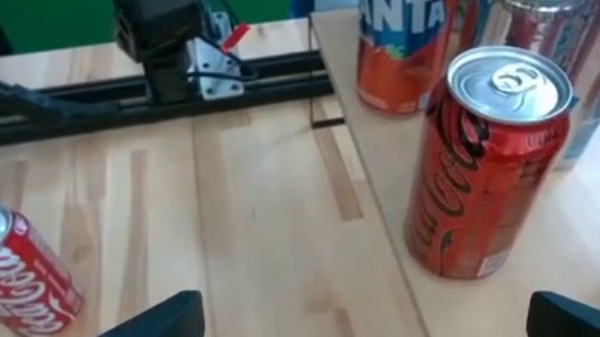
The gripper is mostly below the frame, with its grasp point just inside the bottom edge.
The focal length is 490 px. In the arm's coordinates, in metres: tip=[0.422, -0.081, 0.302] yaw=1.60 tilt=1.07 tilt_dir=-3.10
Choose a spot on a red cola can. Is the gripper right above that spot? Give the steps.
Red cola can: at (496, 112)
Where the gripper would land: below the picture
Error right in the picture ≈ 0.056 m
Error up in the picture ≈ 0.112 m
Picture right, in the arm's axes = (cos(yaw), sin(yaw)) = (cos(1.60), sin(1.60)) = (-0.029, 1.000)
Picture up, in the arm's axes = (-sin(yaw), cos(yaw)) = (-1.000, -0.029)
Move = error right × picture right + error up × picture up = 0.056 × (-0.029, 1.000) + 0.112 × (-1.000, -0.029) = (-0.114, 0.053) m
New position = tip + move = (0.422, -0.081) + (-0.114, 0.053) = (0.308, -0.028) m
Distance to move = √((-0.114)² + 0.053²) = 0.126 m
Lined up (within 0.02 m)? 0.126 ≥ 0.02, so no
